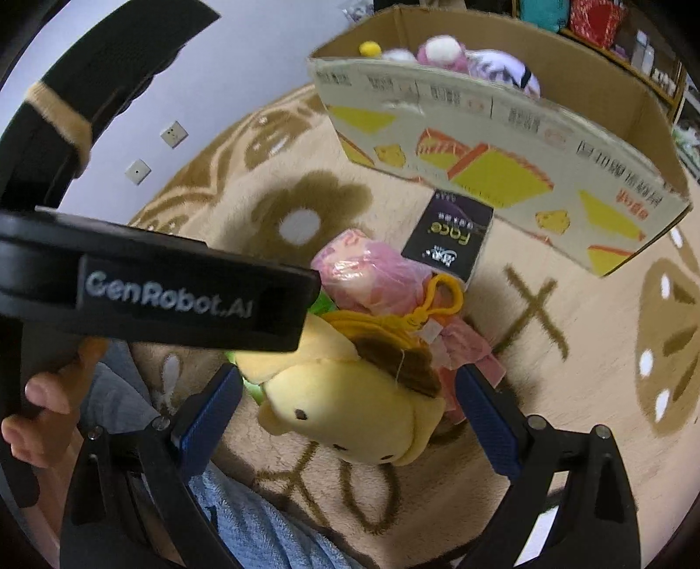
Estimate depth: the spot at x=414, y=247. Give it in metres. Somewhere near 0.159 metres.
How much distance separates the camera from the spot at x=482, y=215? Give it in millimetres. It's roughly 157 millimetres from the lens.
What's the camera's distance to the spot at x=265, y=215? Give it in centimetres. Around 20.5 centimetres.
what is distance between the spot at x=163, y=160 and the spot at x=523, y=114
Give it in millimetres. Roughly 1154 millimetres in a straight line.
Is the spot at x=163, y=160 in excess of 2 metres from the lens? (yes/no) no
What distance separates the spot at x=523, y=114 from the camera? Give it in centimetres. Depth: 8.6 centimetres.
